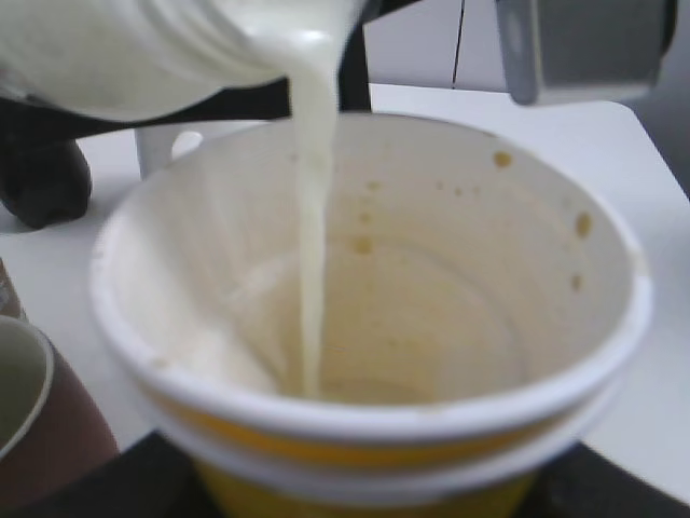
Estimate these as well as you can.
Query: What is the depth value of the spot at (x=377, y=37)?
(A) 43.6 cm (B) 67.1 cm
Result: B
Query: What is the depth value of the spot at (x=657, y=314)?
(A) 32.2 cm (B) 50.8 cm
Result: A
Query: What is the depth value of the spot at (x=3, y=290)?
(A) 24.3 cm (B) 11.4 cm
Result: A
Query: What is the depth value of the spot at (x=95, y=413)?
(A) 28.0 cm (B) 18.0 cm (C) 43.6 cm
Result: B
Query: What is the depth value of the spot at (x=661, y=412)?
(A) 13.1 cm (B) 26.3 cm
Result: B
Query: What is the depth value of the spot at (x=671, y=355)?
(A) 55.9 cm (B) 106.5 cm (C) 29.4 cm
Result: C
